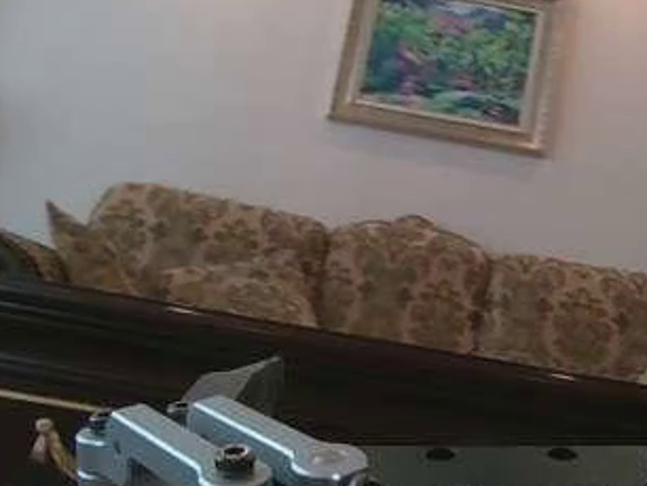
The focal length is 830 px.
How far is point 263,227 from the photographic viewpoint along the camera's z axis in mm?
2761

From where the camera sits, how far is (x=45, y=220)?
10.103 ft

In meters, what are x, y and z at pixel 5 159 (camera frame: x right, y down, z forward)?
(-1.146, -0.310, 3.191)

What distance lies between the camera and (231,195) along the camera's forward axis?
308.9 centimetres

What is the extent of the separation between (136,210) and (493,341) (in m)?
1.227

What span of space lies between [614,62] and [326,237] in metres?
1.332

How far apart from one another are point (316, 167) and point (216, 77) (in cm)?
52.2

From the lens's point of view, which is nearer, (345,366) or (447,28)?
(345,366)

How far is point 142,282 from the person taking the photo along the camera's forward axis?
2.403m

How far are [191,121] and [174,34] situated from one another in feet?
1.177

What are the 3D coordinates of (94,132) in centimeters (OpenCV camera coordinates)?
(-83.6, -41.4, 318.7)

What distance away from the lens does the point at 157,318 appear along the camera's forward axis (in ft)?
2.625

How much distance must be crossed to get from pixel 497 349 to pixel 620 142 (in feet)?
3.376

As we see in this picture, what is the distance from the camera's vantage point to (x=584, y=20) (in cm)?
311.0

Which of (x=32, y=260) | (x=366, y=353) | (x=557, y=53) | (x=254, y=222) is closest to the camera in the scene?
(x=366, y=353)

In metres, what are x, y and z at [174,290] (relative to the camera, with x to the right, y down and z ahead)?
(-0.416, 0.133, 2.466)

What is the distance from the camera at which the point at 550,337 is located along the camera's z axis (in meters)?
2.561

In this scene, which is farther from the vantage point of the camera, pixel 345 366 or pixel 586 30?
pixel 586 30

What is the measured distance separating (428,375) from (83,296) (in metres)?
0.329

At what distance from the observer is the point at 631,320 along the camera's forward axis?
2.565 meters

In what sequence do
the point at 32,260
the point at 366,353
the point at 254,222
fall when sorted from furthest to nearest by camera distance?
the point at 254,222 > the point at 32,260 > the point at 366,353

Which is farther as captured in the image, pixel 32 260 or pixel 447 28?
pixel 447 28

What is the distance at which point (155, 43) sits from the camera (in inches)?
127.33
